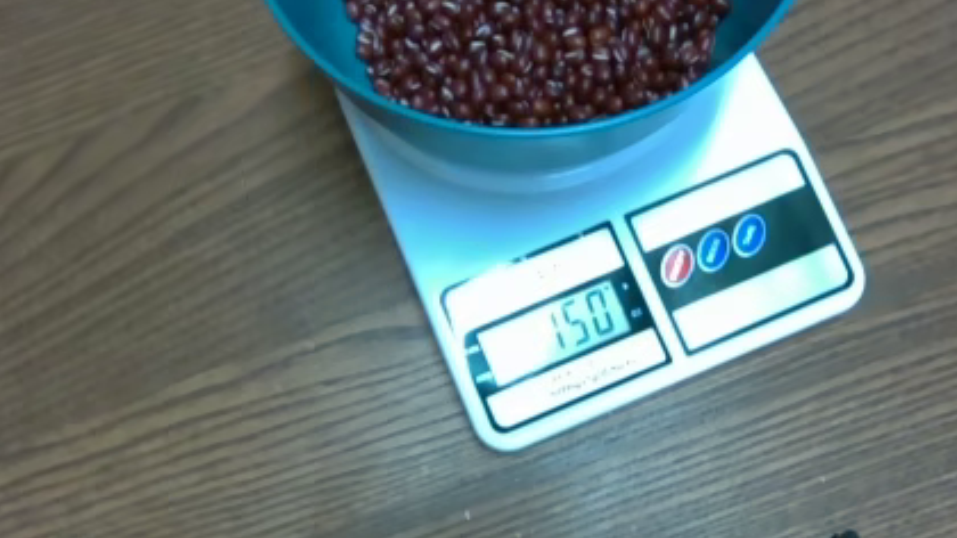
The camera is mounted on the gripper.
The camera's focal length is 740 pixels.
Prompt: How much does the display located at (575, 322) measure along its longest side?
[A] 3.8in [B] 2.0in
Response: [B] 2.0in

Prompt: The display located at (575, 322) width?
[A] 0.1in [B] 0.8in [C] 0.2in [D] 0.4in
Response: [B] 0.8in

